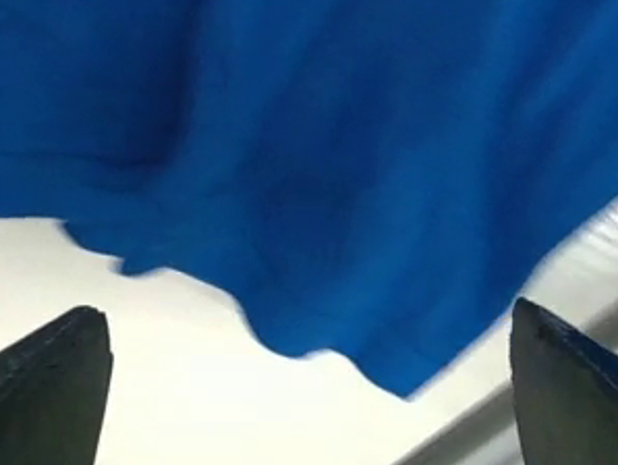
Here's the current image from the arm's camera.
Q1. Looking at this photo, what's the depth of the point at (98, 272)?
A1. Close to 0.232 m.

Q2. Estimate the distance from the camera to the point at (529, 243).
A2. 0.226 m, roughly.

Q3. What's the depth of the point at (411, 125) in this frame?
A3. The camera is 0.197 m from the point at (411, 125).

